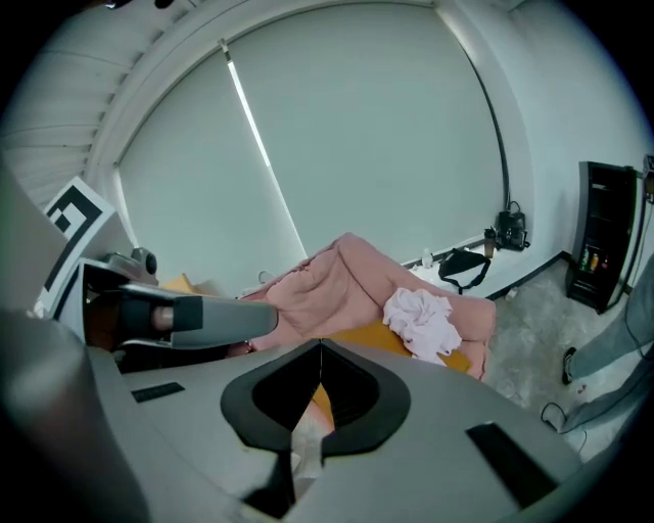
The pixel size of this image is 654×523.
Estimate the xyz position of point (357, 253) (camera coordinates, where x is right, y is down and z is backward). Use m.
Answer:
(0.146, -0.032, -0.686)

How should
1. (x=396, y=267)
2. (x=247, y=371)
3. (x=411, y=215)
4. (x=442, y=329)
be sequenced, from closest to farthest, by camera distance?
(x=247, y=371) → (x=442, y=329) → (x=396, y=267) → (x=411, y=215)

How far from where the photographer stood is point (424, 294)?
17.15 inches

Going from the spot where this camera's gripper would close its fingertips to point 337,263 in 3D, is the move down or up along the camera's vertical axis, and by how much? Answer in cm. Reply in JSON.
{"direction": "up", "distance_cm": 4.4}

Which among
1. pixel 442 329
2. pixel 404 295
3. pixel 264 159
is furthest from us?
pixel 264 159

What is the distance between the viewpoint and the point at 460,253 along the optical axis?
0.847 meters

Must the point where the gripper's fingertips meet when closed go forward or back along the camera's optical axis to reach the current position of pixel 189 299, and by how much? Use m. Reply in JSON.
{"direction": "back", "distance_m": 0.040}

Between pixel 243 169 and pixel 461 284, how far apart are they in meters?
1.528

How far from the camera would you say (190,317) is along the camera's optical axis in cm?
6.5

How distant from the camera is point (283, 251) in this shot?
39.68 inches

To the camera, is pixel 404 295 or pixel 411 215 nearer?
pixel 404 295

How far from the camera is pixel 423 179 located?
0.788m

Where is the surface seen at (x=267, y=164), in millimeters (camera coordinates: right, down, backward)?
(-338, -567, -798)

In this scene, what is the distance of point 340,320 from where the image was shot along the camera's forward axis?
1.966 ft

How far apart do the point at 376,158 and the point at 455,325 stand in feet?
2.930

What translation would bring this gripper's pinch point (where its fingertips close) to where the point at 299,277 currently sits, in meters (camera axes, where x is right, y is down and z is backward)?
(-0.084, 0.008, -0.460)

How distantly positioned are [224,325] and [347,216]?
0.894m

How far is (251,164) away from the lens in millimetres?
794

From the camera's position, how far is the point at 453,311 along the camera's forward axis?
454 millimetres

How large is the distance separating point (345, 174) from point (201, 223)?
3.391ft

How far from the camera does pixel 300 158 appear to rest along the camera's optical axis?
77.0cm

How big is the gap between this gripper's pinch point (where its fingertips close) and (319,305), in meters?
0.472

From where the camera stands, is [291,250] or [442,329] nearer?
[442,329]

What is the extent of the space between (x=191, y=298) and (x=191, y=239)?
1.328 metres

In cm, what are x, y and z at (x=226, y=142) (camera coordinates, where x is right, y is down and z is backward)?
(-61.0, -73.8, -72.6)

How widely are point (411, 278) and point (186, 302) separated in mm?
699

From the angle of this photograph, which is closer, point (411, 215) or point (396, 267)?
point (396, 267)
